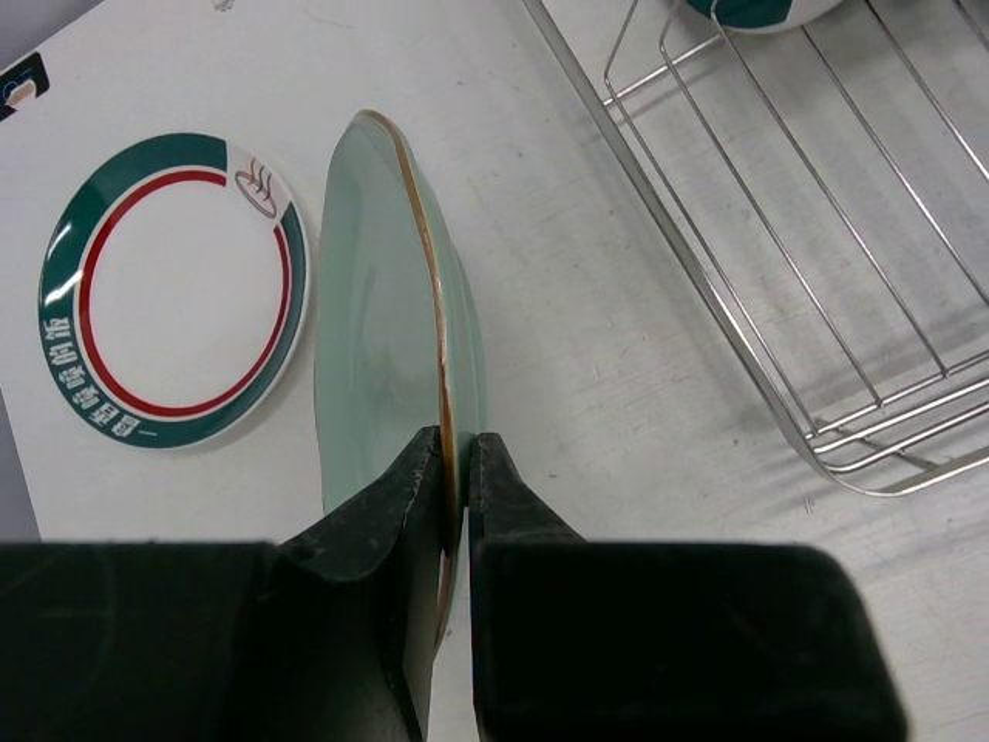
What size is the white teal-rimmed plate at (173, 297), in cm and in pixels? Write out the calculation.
Real size ≈ 19.8 cm
Edge pixels: (173, 133), (173, 447)
Apparent size = 447 - 133 = 314 px
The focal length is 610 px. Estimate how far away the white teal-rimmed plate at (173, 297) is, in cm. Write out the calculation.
Distance from the camera = focal length × real size / apparent size = 610 × 19.8 / 314 = 38.5 cm
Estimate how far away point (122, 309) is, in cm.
39.9
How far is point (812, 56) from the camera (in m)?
0.313
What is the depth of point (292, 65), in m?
0.391
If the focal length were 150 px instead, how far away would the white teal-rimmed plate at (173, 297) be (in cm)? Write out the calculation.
Distance from the camera = focal length × real size / apparent size = 150 × 19.8 / 314 = 9.5 cm
